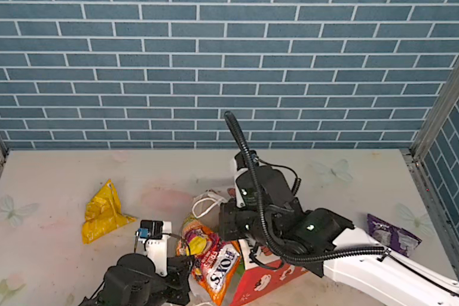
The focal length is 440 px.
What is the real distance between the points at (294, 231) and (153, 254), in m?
0.250
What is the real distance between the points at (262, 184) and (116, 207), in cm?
54.6
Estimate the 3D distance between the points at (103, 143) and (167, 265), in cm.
64.8
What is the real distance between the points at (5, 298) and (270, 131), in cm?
80.0
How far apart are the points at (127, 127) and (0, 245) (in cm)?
45.1
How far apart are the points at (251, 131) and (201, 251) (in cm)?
52.0
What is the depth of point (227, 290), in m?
0.836
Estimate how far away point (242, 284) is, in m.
0.794
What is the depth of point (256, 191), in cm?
59.9
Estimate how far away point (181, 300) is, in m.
0.730
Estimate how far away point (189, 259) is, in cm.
81.4
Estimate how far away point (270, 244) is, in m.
0.598
